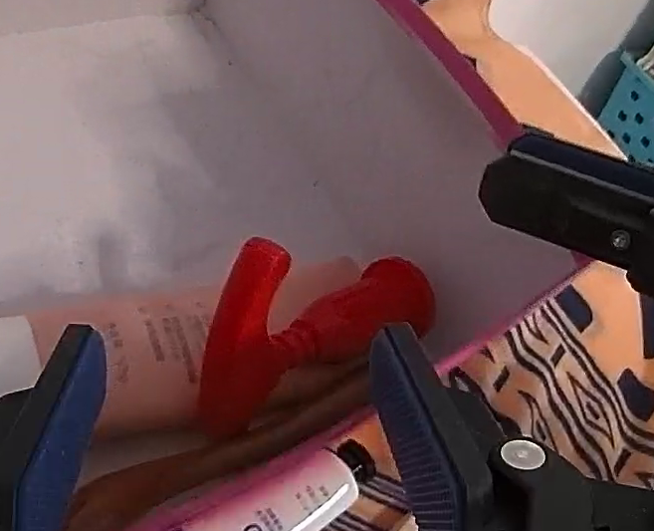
How far from the camera would you say the pink tube near (157, 327) is (cm)?

19.2

Between the spot at (19, 190) and the red tasselled handle near (243, 350), which is nearer the lens?

red tasselled handle near (243, 350)

Is the spot at (26, 105) located more distant from the camera compared to the spot at (640, 89)? (yes/no)

no

What's the distance from my viewpoint to the spot at (88, 124) (cm)?

25.7

Guess how far the spot at (440, 239) is from the lens. Use cm.

24.5

in the picture how much farther away the spot at (344, 162) is than the spot at (224, 420)
Use cm.

8.3

Distance from the pink tube near (157, 327) to the spot at (88, 124) (cm)?

11.8

